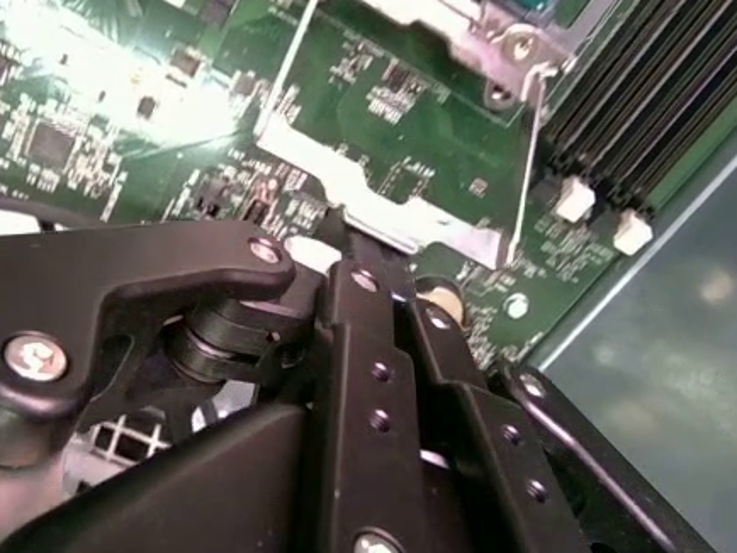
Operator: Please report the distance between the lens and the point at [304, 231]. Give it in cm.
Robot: 20.1
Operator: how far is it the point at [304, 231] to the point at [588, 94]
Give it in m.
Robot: 0.086
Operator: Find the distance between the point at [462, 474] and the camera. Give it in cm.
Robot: 9.2
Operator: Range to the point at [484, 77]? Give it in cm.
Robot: 18.1
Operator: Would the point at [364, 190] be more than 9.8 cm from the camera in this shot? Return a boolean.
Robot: true
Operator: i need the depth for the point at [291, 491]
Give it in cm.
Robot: 7.5
